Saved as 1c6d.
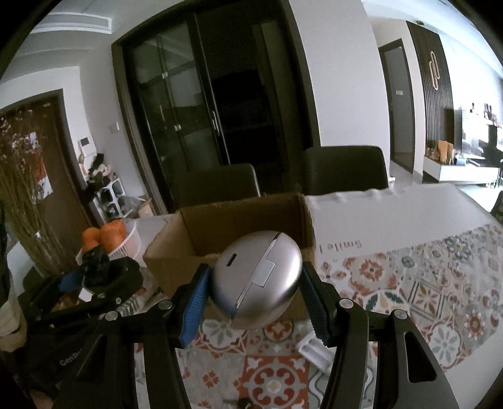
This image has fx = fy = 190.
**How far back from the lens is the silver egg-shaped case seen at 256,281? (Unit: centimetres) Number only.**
9.4

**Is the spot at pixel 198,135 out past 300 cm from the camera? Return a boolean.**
False

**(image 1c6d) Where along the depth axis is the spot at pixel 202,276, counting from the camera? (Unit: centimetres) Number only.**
9.9

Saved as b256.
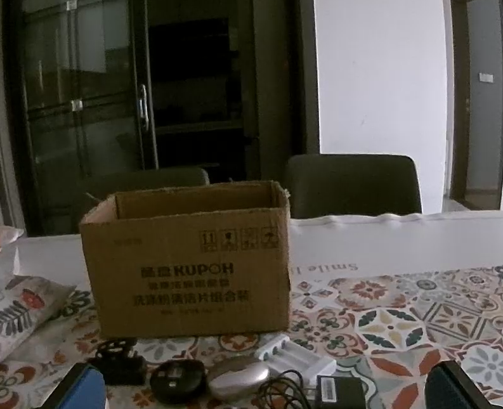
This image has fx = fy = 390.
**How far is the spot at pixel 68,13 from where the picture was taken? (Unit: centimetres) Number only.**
156.2

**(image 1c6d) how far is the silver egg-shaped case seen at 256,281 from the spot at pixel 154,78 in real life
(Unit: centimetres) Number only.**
183.5

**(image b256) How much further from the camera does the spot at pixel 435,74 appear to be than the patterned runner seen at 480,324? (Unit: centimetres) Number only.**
112.8

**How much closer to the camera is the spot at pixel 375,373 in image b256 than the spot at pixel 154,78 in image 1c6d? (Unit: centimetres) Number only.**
81.9

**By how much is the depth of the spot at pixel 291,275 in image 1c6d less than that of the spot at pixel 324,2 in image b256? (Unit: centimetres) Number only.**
136.2

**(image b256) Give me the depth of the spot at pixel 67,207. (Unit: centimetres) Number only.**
182.5

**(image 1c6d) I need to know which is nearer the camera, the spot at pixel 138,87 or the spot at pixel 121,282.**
spot at pixel 121,282

